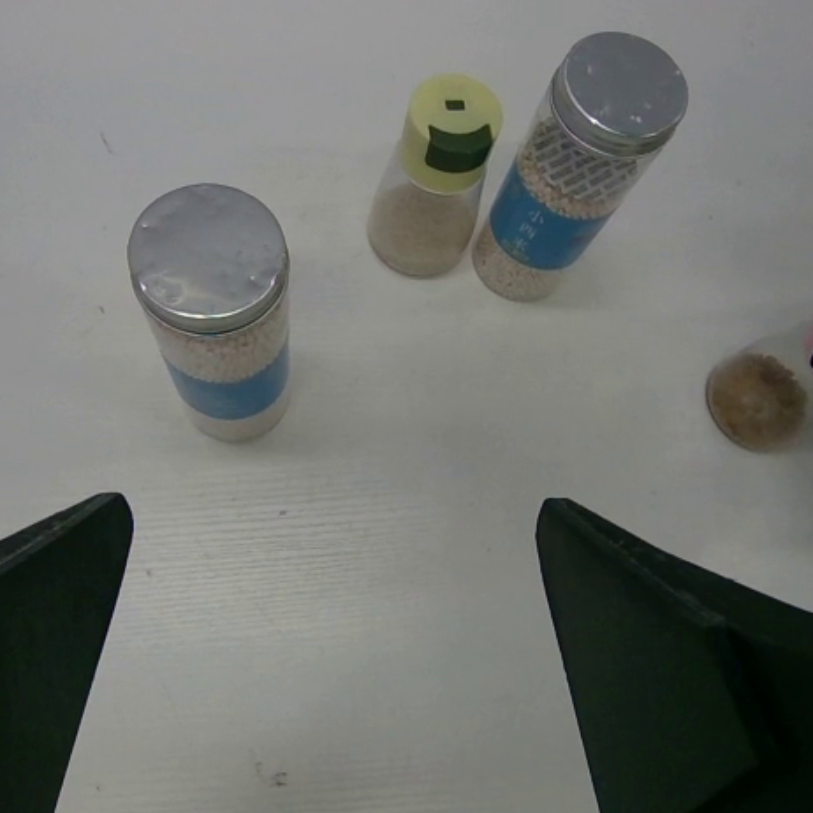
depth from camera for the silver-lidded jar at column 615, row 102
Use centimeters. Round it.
I'd estimate 29 cm.
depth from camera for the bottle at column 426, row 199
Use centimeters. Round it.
I'd estimate 36 cm.
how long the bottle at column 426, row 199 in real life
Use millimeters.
I make the bottle at column 426, row 199 about 113 mm.
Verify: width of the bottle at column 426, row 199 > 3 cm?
yes
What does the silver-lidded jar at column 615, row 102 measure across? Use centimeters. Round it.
Around 6 cm across.
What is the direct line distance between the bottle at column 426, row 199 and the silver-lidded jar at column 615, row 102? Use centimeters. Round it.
I'd say 10 cm.
